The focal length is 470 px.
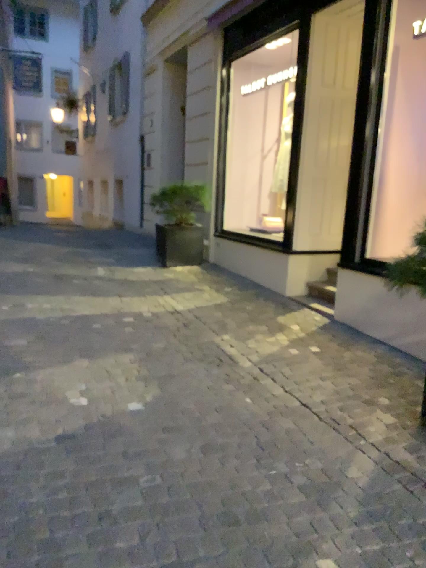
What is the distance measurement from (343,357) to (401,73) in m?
2.73

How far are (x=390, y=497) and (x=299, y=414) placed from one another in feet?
2.53

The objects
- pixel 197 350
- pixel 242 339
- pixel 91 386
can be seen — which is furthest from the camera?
pixel 242 339

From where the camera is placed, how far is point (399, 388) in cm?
337

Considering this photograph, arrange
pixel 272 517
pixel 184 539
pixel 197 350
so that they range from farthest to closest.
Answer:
1. pixel 197 350
2. pixel 272 517
3. pixel 184 539

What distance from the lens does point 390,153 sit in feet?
15.1

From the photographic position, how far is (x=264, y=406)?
301 centimetres

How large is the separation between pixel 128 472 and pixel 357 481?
44.0 inches

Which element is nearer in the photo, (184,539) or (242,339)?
(184,539)

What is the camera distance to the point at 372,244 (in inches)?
188

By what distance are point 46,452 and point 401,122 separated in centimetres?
409

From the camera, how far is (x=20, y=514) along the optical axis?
1.81 metres

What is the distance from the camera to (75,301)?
484cm

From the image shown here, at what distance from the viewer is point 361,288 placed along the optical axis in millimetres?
4445

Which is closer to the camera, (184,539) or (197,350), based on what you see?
(184,539)

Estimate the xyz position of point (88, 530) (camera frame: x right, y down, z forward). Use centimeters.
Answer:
(-46, 95, 178)

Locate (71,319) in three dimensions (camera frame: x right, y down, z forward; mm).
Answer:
(-1257, 372, 4227)

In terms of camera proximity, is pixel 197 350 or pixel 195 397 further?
pixel 197 350

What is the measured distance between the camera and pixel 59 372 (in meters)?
3.09

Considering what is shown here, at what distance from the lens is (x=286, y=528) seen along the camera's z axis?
194 centimetres

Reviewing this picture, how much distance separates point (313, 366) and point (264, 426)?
1074mm

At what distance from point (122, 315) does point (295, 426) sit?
7.42 feet

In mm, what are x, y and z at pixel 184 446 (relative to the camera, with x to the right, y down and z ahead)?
(-144, 864, 2438)
